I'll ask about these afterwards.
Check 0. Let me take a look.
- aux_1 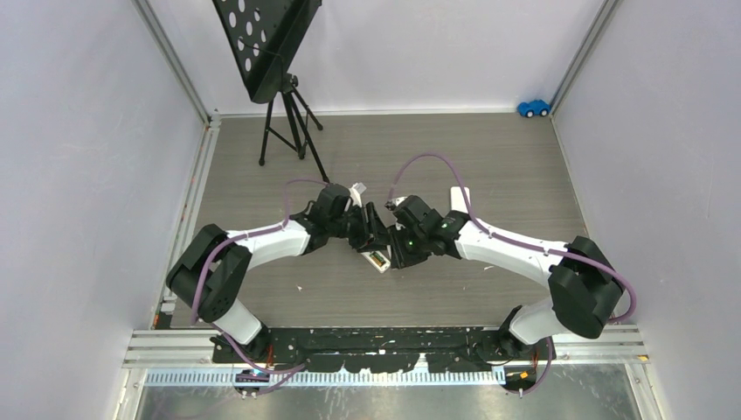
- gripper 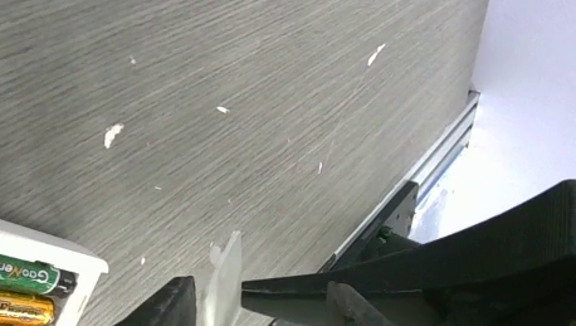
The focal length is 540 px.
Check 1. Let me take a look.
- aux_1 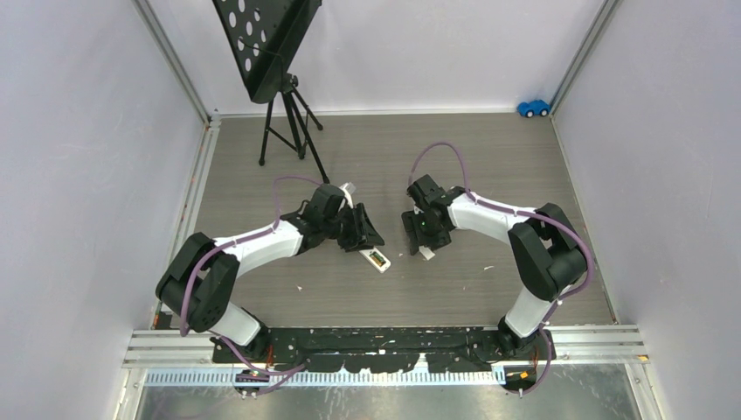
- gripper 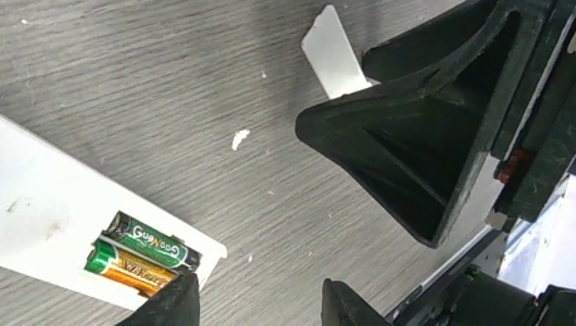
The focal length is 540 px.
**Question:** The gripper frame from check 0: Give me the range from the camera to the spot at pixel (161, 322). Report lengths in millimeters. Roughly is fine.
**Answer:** Around 101 millimetres.

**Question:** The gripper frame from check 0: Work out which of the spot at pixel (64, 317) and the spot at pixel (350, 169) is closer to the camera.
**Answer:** It's the spot at pixel (64, 317).

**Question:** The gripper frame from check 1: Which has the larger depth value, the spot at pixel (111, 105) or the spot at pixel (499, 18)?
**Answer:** I'd go with the spot at pixel (111, 105).

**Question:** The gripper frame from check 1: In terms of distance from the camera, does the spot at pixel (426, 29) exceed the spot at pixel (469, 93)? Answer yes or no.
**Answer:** Yes.

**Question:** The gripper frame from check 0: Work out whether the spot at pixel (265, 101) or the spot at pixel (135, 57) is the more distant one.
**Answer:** It's the spot at pixel (265, 101).

